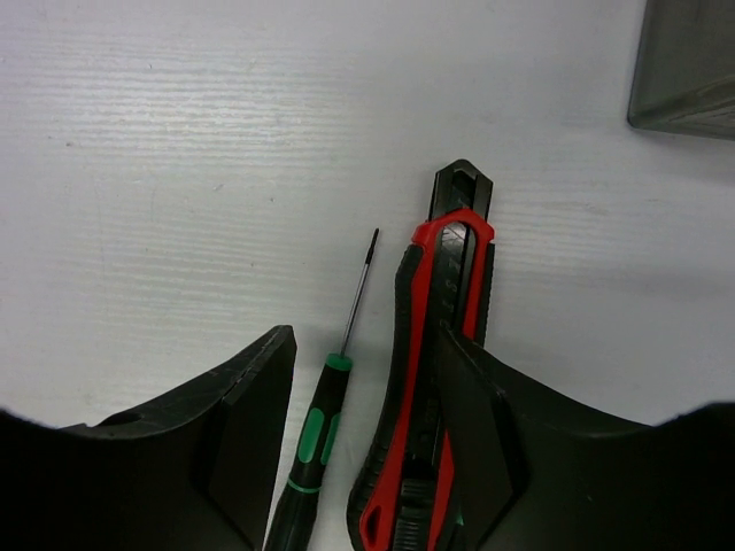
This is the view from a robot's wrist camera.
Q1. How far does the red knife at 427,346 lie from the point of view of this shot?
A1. 15.7 centimetres

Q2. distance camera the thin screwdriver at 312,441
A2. 16.5 centimetres

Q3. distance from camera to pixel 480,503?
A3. 9.2 centimetres

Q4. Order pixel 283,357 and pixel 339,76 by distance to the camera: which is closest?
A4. pixel 283,357

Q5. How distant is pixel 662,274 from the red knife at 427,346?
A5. 9.5 centimetres

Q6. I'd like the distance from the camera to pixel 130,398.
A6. 17.4 centimetres

